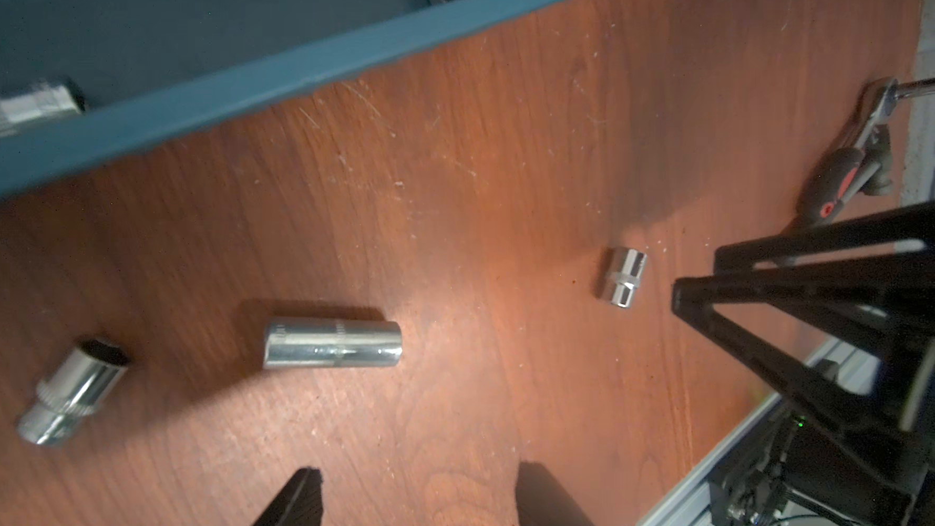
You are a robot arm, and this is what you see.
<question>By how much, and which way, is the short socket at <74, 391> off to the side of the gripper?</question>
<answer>left 9.4cm</answer>
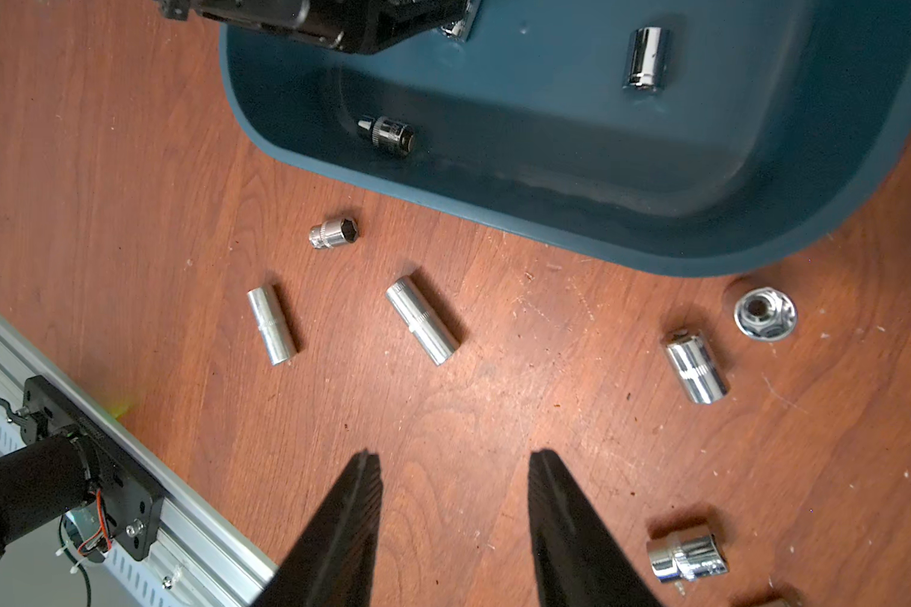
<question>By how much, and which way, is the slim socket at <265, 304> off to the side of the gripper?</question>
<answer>left 12.7cm</answer>
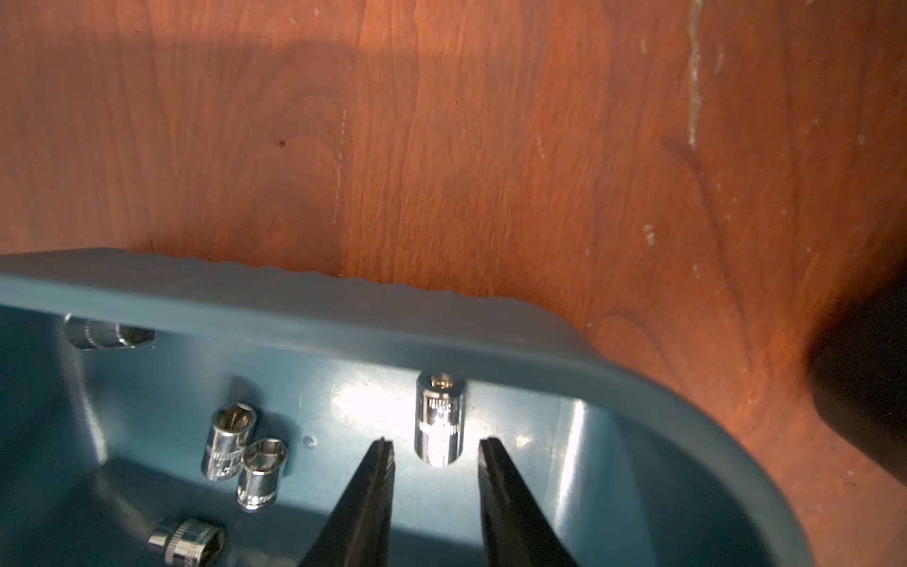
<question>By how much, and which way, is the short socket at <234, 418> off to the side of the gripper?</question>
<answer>left 8.5cm</answer>
